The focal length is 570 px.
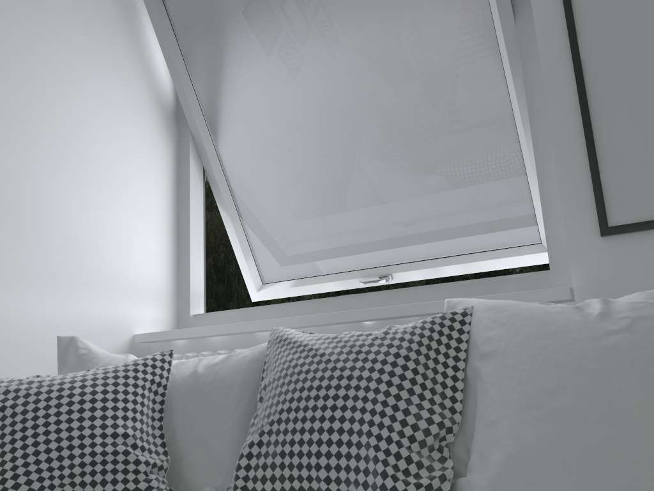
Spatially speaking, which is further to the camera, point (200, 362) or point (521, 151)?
point (521, 151)

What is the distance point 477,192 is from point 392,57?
542mm

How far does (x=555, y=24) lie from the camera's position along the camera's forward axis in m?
1.50

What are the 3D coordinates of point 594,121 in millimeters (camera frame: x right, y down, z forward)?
(661, -305, 1400)

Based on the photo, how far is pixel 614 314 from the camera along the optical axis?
942 millimetres

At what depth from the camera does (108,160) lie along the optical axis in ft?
6.56

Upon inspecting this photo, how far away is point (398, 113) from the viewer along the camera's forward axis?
197 cm

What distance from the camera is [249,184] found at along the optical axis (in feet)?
7.62

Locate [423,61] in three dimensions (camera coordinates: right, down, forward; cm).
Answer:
(32, -61, 187)

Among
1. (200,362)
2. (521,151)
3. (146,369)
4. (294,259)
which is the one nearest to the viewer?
(146,369)

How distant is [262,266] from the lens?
2445 mm

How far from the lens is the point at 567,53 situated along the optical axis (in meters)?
1.47

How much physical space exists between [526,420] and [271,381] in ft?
1.80

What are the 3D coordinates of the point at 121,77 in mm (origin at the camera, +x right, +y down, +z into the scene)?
(-767, -629, 2117)

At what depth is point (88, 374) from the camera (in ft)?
4.11

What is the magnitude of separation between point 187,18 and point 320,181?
0.81 m

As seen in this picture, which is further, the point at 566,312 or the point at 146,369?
the point at 146,369

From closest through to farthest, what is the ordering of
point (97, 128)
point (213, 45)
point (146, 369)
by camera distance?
point (146, 369) → point (97, 128) → point (213, 45)

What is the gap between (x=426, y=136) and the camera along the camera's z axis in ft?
6.42

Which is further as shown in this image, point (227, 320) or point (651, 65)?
point (227, 320)

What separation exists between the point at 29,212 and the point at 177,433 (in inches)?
34.6

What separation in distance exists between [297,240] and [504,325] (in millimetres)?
1369

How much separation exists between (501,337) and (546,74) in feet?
2.66
